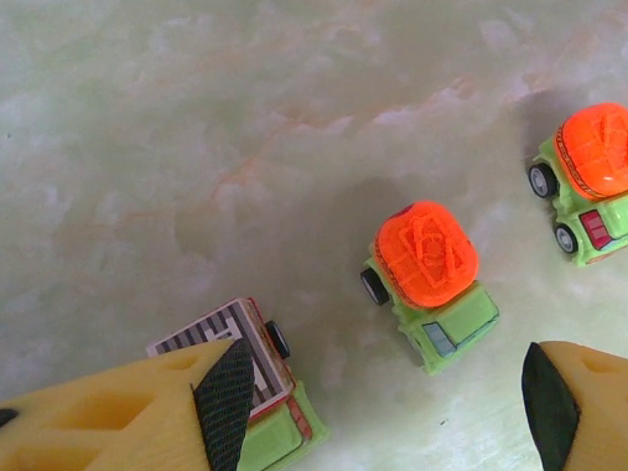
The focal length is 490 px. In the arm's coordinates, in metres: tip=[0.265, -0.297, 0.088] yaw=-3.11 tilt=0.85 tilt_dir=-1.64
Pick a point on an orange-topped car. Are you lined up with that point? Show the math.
Orange-topped car: pixel (427, 258)
Spot straight below the gripper: (365, 340)
Gap right in the image ≈ 0.015 m
Gap up in the image ≈ 0.023 m
Image right, in the arm's axes = (cos(yaw), sin(yaw)) = (cos(-3.11), sin(-3.11)) = (-1.000, -0.032)
Image up, in the arm's axes = (-sin(yaw), cos(yaw)) = (0.032, -1.000)
Move = gap right · image right + gap up · image up = 0.015 · (-1.000, -0.032) + 0.023 · (0.032, -1.000) = (-0.014, -0.023) m
Target = tip + move = (0.265, -0.297) + (-0.014, -0.023) = (0.251, -0.320) m
Distance to move = √((-0.014)² + (-0.023)²) = 0.027 m
Lined up (within 0.02 m)? 0.027 ≥ 0.02, so no
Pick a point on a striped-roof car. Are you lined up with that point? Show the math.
Striped-roof car: pixel (268, 371)
Spot straight below the gripper: (365, 340)
Gap right in the image ≈ -0.027 m
Gap up in the image ≈ -0.008 m
Image right, in the arm's axes = (cos(yaw), sin(yaw)) = (cos(-3.11), sin(-3.11)) = (-1.000, -0.032)
Image up, in the arm's axes = (-sin(yaw), cos(yaw)) = (0.032, -1.000)
Move = gap right · image right + gap up · image up = -0.027 · (-1.000, -0.032) + (-0.008) · (0.032, -1.000) = (0.027, 0.009) m
Target = tip + move = (0.265, -0.297) + (0.027, 0.009) = (0.292, -0.288) m
Distance to move = √(0.027² + 0.009²) = 0.028 m
Lined up (within 0.02 m)? 0.028 ≥ 0.02, so no
